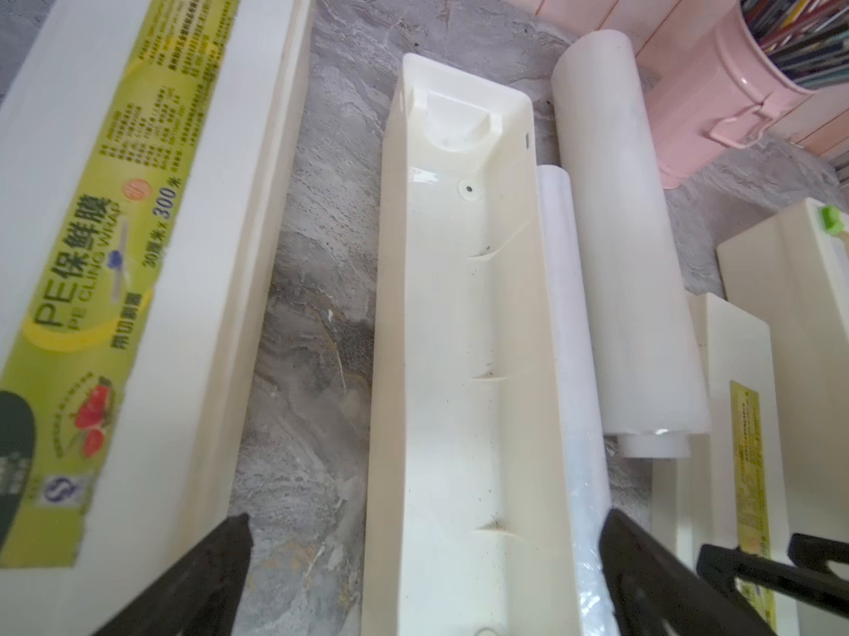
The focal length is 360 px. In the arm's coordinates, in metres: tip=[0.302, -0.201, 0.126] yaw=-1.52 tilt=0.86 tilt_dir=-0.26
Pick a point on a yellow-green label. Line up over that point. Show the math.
Yellow-green label: pixel (13, 522)
Going straight down, the gripper lands at: (354, 491)
Gap right in the image: about -0.100 m
Gap up in the image: about 0.002 m
Image right, in the arm's axes = (cos(yaw), sin(yaw)) = (cos(-1.52), sin(-1.52)) = (0.051, -0.999)
Image up, in the arm's axes = (-sin(yaw), cos(yaw)) = (0.999, 0.051)
Move = gap right * image right + gap up * image up = -0.100 * (0.051, -0.999) + 0.002 * (0.999, 0.051) = (-0.003, 0.100) m
Goal = tip + move = (0.302, -0.201) + (-0.003, 0.100) = (0.299, -0.101) m
Distance to move = sqrt((-0.003)^2 + 0.100^2) = 0.100 m
Lined up already (within 0.02 m)? 0.100 >= 0.02, so no
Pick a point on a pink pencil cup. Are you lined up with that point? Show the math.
Pink pencil cup: pixel (717, 102)
Going straight down, the gripper lands at: (354, 491)
Gap right in the image: about 0.255 m
Gap up in the image: about 0.264 m
Image right, in the arm's axes = (cos(yaw), sin(yaw)) = (cos(-1.52), sin(-1.52)) = (0.051, -0.999)
Image up, in the arm's axes = (-sin(yaw), cos(yaw)) = (0.999, 0.051)
Move = gap right * image right + gap up * image up = 0.255 * (0.051, -0.999) + 0.264 * (0.999, 0.051) = (0.277, -0.241) m
Goal = tip + move = (0.302, -0.201) + (0.277, -0.241) = (0.579, -0.442) m
Distance to move = sqrt(0.277^2 + (-0.241)^2) = 0.367 m
Lined up (within 0.02 m)? 0.367 >= 0.02, so no
